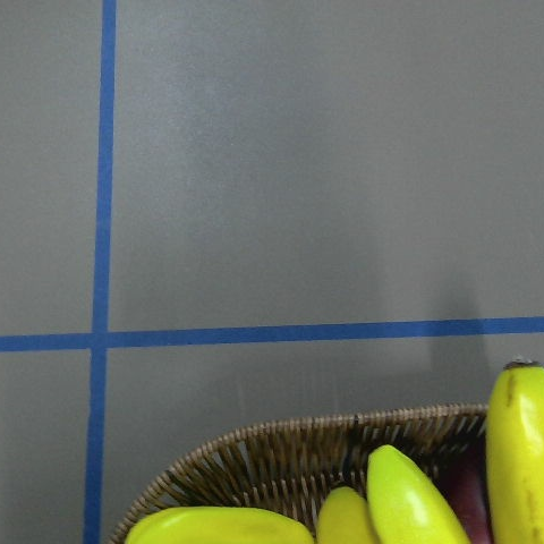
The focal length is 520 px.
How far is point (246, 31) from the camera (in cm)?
38.4
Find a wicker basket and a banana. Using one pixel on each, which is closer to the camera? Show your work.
Wicker basket: at (281, 467), depth ≈ 29.7 cm
Banana: at (409, 510), depth ≈ 23.0 cm
Compare the depths: 23.0 < 29.7
Closer: banana
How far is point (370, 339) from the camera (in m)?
0.334
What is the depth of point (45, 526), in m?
0.307
